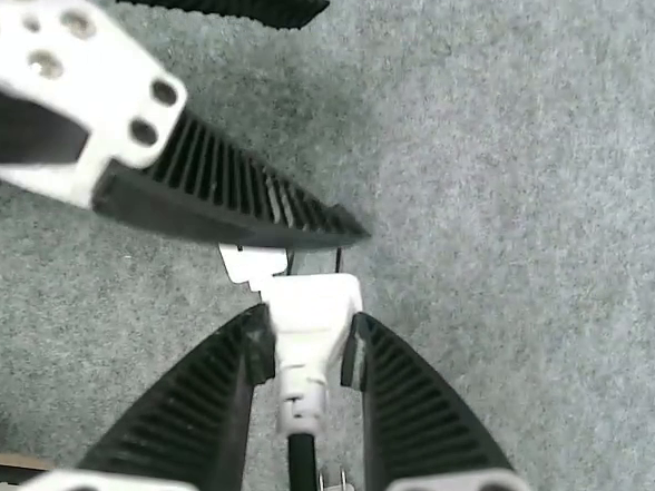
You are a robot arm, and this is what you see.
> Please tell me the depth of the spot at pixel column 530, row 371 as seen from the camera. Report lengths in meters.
0.310 metres, roughly.
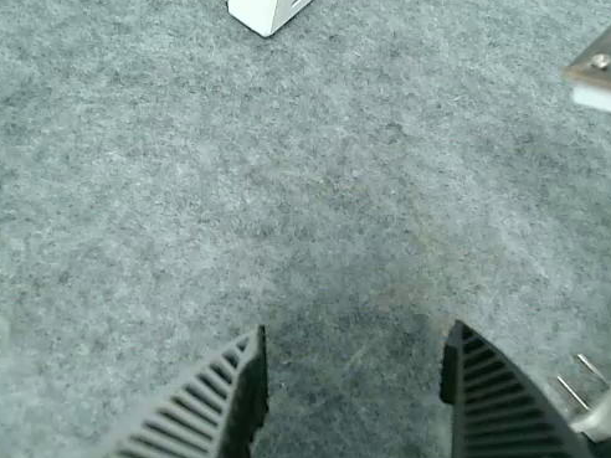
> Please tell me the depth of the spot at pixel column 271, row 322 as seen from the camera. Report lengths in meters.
0.164 metres, roughly.
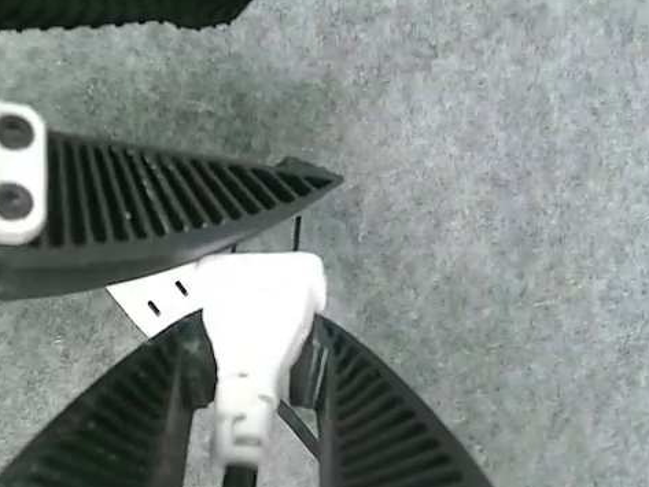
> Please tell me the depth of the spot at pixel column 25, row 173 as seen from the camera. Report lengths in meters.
0.097 metres, roughly.
